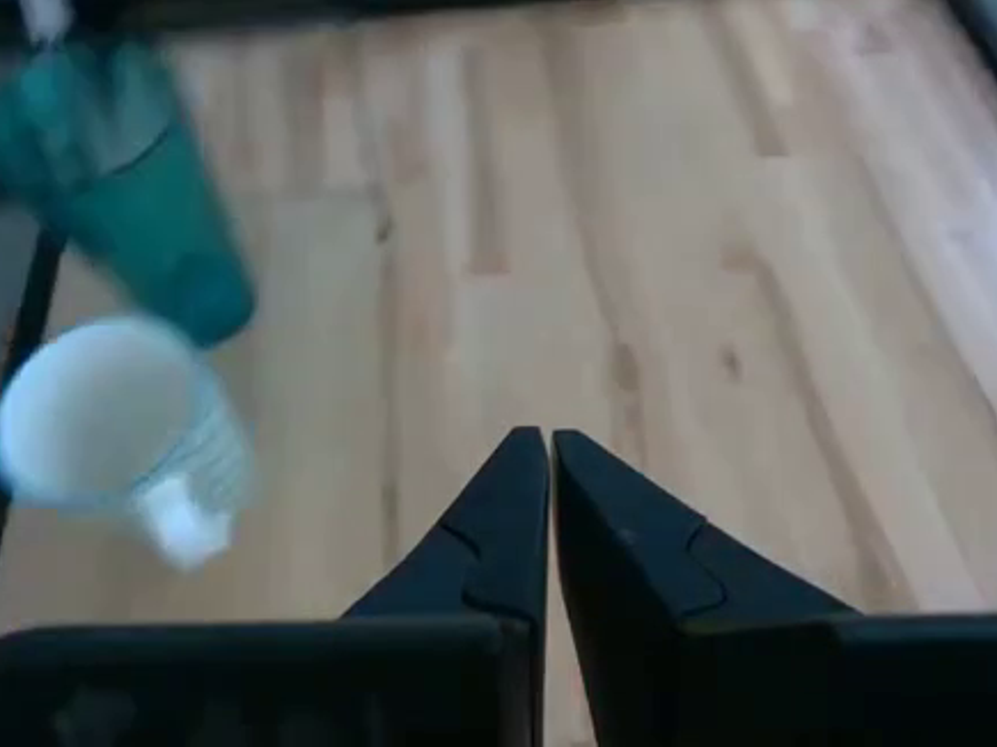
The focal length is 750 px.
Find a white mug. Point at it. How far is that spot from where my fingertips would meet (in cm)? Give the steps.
Where the fingertips would meet: pixel (567, 460), depth ≈ 10.9 cm
White mug: pixel (118, 429), depth ≈ 33.4 cm
Forward = object depth − fingertip depth = 33.4 − 10.9 = 22.5 cm
Right of the fingertips ≈ -18.0 cm
Down from the fingertips ≈ 2.5 cm
Straight-line distance = √(forward² + right² + down²) = √(22.5² + (-18.0)² + 2.5²) = 28.9 cm
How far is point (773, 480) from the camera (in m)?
0.436
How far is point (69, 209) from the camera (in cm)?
30.8
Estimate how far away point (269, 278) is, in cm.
46.2
